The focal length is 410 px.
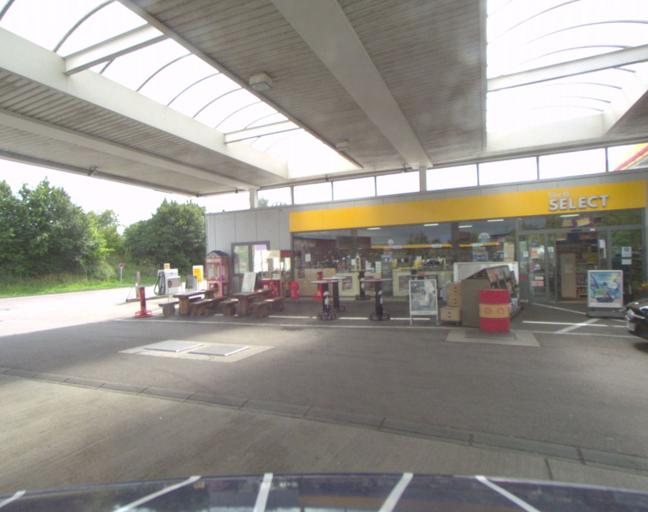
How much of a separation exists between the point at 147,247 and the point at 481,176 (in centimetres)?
3192

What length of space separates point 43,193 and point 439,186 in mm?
28740

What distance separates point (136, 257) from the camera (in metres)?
38.8

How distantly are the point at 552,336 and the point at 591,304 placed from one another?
8.60ft

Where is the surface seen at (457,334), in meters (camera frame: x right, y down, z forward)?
(2.94, 1.80, 9.87)

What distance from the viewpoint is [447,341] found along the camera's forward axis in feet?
29.8

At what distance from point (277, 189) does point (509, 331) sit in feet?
36.3

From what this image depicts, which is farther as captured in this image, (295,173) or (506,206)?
(295,173)

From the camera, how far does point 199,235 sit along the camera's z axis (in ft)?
138

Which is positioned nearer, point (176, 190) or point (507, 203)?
point (507, 203)

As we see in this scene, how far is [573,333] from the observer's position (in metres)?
9.93

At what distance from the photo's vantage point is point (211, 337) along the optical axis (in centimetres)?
1011

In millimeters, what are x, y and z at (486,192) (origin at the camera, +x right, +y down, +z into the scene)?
(5328, -2118, 14943)

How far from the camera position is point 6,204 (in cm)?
2673

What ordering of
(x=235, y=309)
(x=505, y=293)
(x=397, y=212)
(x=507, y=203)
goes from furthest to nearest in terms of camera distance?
1. (x=397, y=212)
2. (x=507, y=203)
3. (x=235, y=309)
4. (x=505, y=293)

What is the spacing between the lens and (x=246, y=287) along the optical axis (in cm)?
1722

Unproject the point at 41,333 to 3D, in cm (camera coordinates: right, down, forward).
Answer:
(-871, 236, 1153)

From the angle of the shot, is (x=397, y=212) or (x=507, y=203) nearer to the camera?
(x=507, y=203)

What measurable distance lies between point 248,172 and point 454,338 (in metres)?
9.13

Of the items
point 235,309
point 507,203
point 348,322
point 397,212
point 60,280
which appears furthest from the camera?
point 60,280

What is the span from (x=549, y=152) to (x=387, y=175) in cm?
518

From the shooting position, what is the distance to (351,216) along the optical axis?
16446 mm

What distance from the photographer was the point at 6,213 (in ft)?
88.2
